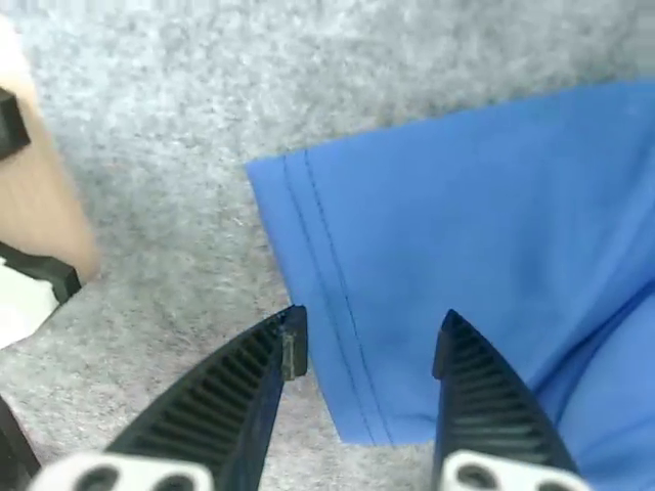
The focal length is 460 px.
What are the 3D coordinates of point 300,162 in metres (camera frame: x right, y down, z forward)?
(-0.010, -0.022, 0.119)

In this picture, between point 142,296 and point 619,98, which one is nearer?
point 619,98

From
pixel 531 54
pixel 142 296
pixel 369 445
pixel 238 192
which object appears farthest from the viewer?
pixel 369 445

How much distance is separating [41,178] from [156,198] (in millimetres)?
35

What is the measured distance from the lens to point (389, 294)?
0.141 metres

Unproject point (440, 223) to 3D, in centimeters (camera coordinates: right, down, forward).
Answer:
(2.8, -0.6, 12.6)

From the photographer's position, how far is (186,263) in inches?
5.51

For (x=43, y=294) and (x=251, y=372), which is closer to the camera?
(x=251, y=372)

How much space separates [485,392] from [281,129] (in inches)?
3.02

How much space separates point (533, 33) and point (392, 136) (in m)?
0.037

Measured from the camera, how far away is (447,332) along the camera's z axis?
11.8 centimetres

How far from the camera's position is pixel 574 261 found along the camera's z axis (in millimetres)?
128

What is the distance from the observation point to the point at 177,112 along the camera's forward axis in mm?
114

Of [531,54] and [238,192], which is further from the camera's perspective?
[238,192]

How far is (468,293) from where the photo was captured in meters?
0.137

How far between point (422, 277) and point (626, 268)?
0.182ft

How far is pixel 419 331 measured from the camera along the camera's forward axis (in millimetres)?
147

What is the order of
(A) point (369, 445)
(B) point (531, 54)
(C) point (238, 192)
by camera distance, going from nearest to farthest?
(B) point (531, 54) → (C) point (238, 192) → (A) point (369, 445)

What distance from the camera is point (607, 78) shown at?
103 mm

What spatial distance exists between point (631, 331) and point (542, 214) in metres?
0.049

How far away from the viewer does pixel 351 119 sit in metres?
0.112

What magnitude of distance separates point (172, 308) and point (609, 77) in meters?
0.137

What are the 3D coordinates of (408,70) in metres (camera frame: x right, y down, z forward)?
(0.016, -0.040, 0.105)
